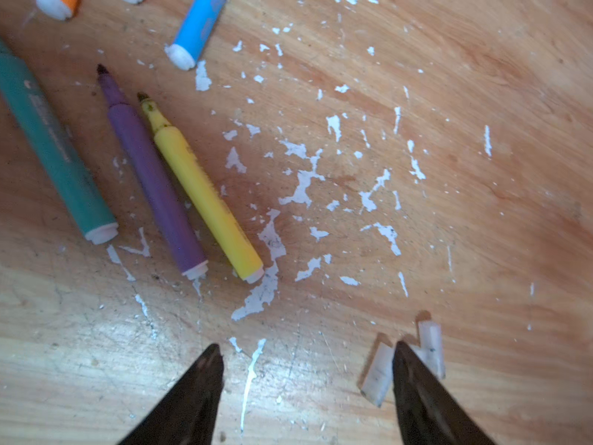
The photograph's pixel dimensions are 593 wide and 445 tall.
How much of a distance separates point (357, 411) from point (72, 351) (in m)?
0.178

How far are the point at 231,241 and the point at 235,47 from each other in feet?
0.412

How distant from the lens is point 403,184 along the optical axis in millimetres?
202

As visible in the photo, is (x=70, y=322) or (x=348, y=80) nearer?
(x=70, y=322)

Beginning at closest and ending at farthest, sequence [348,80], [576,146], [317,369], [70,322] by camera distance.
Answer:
[70,322]
[317,369]
[348,80]
[576,146]

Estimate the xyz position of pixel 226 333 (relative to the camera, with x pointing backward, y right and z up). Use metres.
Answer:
(-0.159, -0.043, -0.065)

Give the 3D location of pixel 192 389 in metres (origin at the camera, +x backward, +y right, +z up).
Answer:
(-0.071, -0.029, -0.043)

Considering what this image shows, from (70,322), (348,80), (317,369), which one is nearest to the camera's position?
(70,322)

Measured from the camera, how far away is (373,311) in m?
0.188

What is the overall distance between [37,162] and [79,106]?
0.036 meters

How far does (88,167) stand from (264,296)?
12.5 cm

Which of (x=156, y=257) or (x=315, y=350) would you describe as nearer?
(x=156, y=257)

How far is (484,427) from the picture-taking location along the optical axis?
21.0 centimetres

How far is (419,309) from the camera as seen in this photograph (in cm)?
19.9

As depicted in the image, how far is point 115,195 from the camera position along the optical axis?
147 mm

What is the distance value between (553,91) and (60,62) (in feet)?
1.448

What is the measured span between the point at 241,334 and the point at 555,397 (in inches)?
11.93

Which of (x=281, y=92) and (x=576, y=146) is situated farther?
(x=576, y=146)

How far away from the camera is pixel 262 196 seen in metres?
0.170

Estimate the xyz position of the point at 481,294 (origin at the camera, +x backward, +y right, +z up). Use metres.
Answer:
(-0.218, 0.163, -0.059)

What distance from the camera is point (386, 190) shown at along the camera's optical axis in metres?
0.198

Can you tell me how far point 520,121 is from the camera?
0.247 m

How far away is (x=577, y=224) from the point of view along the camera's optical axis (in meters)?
0.262
